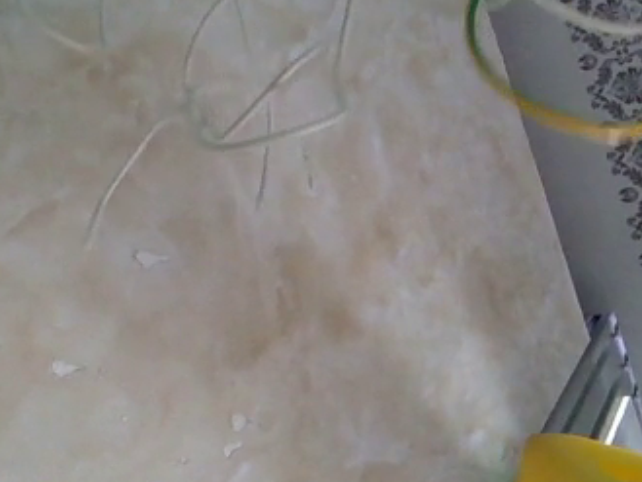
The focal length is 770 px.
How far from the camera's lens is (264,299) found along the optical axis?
317 millimetres

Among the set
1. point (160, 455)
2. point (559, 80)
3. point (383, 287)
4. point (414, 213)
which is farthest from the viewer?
point (559, 80)

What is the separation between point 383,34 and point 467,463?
0.248 m

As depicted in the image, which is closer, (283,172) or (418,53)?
(283,172)

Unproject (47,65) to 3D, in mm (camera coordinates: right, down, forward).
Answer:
(-91, -58, 245)

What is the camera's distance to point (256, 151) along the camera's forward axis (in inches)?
13.05

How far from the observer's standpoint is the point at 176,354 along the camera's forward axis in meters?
0.271

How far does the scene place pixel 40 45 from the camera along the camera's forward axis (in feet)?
0.796

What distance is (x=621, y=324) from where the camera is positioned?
2.362 feet

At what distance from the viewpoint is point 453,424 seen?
0.433 m

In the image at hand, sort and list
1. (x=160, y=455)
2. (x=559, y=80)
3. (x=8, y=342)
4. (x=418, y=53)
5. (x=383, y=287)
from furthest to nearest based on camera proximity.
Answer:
(x=559, y=80) → (x=418, y=53) → (x=383, y=287) → (x=160, y=455) → (x=8, y=342)

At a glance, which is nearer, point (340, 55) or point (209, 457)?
point (209, 457)

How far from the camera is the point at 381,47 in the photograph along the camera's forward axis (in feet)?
1.475

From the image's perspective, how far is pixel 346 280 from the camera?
0.371m

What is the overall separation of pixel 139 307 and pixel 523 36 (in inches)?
20.82

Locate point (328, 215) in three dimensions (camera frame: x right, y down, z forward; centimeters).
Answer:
(0.3, -1.2, 36.9)

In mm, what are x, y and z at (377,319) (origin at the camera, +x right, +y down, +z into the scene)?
(27, 38, 387)

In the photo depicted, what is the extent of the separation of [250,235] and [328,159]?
79 millimetres

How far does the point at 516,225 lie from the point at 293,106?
0.266m

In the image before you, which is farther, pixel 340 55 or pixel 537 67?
pixel 537 67

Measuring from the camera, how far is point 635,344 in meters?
0.719

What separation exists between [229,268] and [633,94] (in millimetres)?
481

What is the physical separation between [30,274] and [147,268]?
1.91 inches
